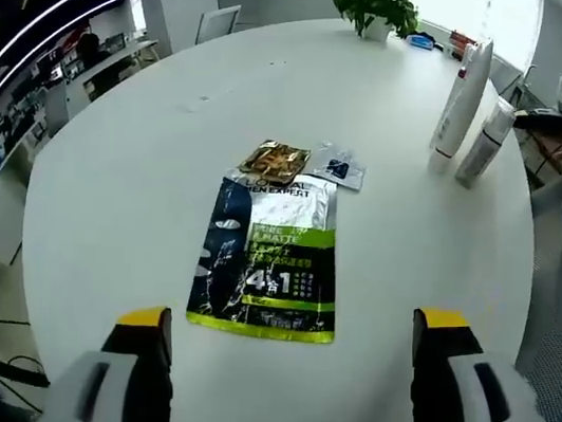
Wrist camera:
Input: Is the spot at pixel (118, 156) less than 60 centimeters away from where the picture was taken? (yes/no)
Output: Yes
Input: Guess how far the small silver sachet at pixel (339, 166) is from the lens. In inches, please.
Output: Roughly 9.5 inches.
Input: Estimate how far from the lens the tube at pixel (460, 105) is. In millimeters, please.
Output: The depth is 154 millimeters.
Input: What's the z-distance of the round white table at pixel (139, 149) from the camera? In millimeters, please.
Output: It's roughly 294 millimeters from the lens.
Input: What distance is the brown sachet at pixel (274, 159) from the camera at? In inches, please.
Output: Looks like 9.9 inches.
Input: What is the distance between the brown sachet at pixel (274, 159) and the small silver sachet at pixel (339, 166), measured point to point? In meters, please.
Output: I get 0.075 meters.
